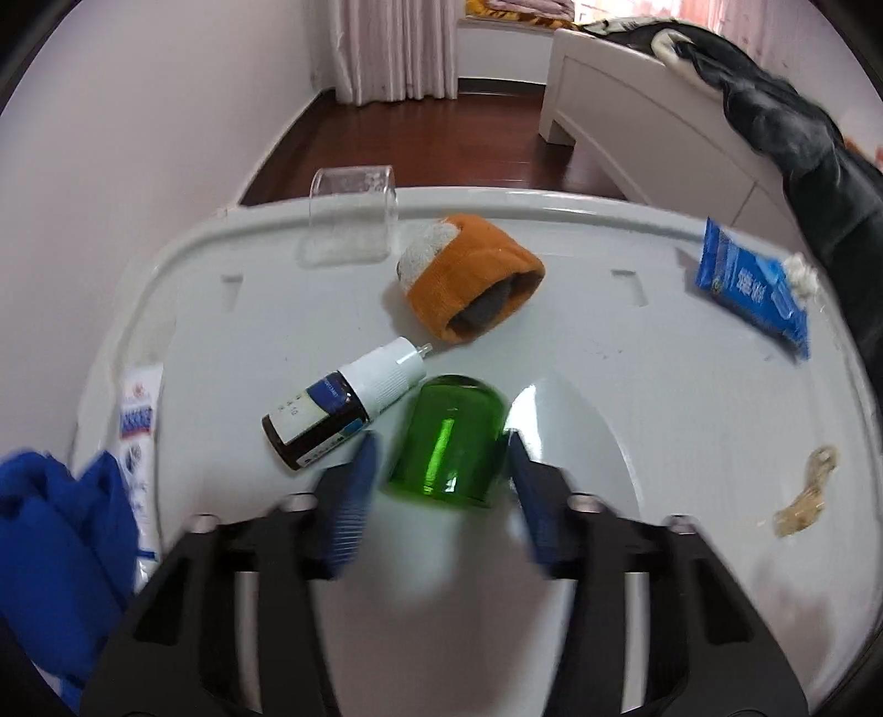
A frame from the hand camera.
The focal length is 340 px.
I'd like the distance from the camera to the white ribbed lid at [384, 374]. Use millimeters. around 117 mm
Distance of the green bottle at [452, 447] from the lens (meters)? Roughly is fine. around 0.11 m
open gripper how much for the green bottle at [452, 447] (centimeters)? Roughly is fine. around 3 cm
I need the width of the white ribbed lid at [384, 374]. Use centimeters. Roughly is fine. around 2 cm
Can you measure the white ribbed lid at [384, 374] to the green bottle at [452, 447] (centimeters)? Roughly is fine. around 3 cm
